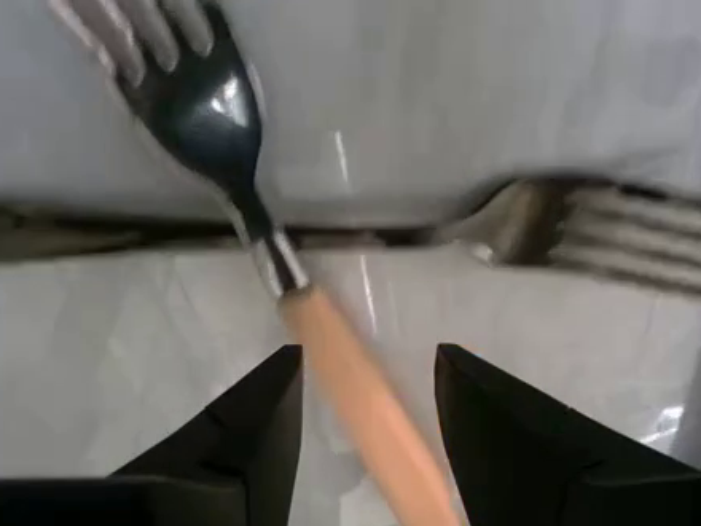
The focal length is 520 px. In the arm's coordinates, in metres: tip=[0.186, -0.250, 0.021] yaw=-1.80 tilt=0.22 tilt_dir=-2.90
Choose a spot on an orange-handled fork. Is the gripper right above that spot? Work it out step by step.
Orange-handled fork: at (359, 405)
Spot straight below the gripper: (362, 296)
Gap right in the picture ≈ 0.000 m
Gap up in the picture ≈ -0.035 m
Picture right, in the arm's axes = (cos(yaw), sin(yaw)) = (cos(-1.80), sin(-1.80)) = (-0.227, -0.974)
Picture up, in the arm's axes = (-sin(yaw), cos(yaw)) = (0.974, -0.227)
Move = gap right * picture right + gap up * picture up = 0.000 * (-0.227, -0.974) + (-0.035) * (0.974, -0.227) = (-0.034, 0.008) m
Target = tip + move = (0.186, -0.250) + (-0.034, 0.008) = (0.152, -0.242) m
Distance to move = sqrt((-0.034)^2 + 0.008^2) = 0.035 m
Lined up (within 0.02 m)? 0.035 >= 0.02, so no
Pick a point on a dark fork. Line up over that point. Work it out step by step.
Dark fork: at (654, 239)
Spot straight below the gripper: (362, 296)
Gap right in the picture ≈ 0.076 m
Gap up in the picture ≈ 0.012 m
Picture right, in the arm's axes = (cos(yaw), sin(yaw)) = (cos(-1.80), sin(-1.80)) = (-0.227, -0.974)
Picture up, in the arm's axes = (-sin(yaw), cos(yaw)) = (0.974, -0.227)
Move = gap right * picture right + gap up * picture up = 0.076 * (-0.227, -0.974) + 0.012 * (0.974, -0.227) = (-0.006, -0.077) m
Target = tip + move = (0.186, -0.250) + (-0.006, -0.077) = (0.180, -0.327) m
Distance to move = sqrt((-0.006)^2 + (-0.077)^2) = 0.077 m
Already lined up (within 0.02 m)? 0.077 >= 0.02, so no
